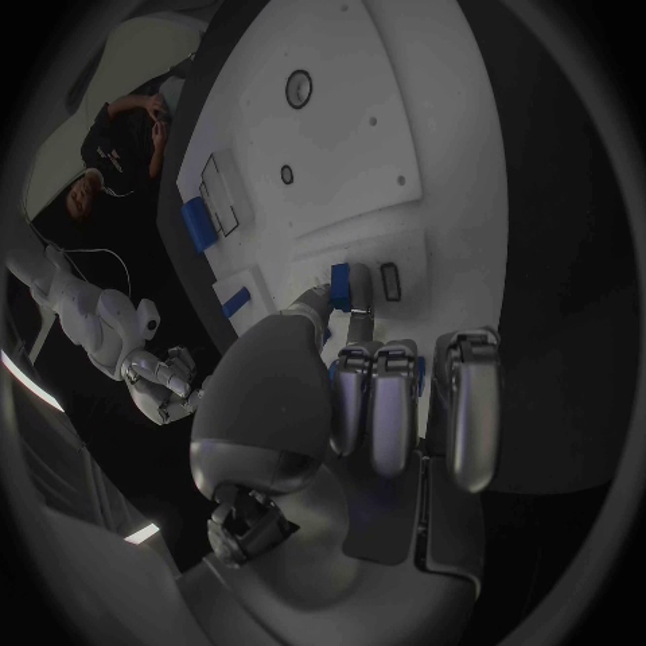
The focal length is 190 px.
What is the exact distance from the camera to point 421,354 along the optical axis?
13.8 centimetres

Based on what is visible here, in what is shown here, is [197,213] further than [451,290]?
Yes

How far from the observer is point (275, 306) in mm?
217

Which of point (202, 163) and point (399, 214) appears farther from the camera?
point (202, 163)

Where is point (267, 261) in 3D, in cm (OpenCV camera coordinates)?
(-6.3, -5.3, 18.4)

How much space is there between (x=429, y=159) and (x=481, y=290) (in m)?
0.069

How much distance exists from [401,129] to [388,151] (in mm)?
12

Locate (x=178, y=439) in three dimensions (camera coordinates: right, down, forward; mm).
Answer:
(-924, 577, 822)

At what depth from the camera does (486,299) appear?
88 millimetres

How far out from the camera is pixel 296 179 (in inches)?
4.31

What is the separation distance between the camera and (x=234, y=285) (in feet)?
0.748

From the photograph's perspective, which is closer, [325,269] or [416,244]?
[416,244]

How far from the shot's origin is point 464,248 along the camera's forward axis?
0.274ft

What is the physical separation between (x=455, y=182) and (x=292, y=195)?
0.345 feet

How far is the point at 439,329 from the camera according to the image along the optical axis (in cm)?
11.8

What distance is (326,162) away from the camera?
0.094m

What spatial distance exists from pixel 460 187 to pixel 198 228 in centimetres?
26.4
